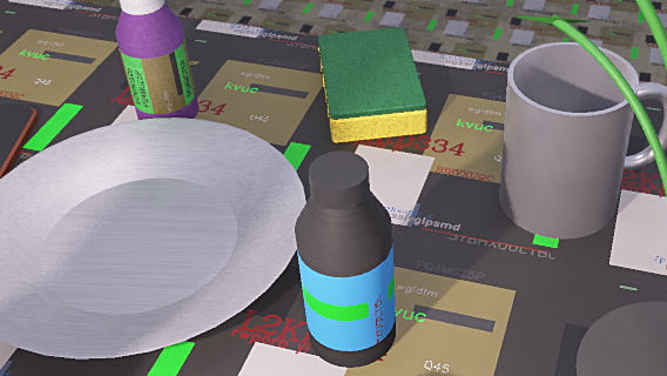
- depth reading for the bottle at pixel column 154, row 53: 64.9 centimeters
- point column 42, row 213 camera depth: 61.8 centimeters
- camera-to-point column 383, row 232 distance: 46.2 centimeters
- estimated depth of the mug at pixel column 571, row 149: 52.7 centimeters
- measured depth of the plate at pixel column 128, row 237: 60.0 centimeters
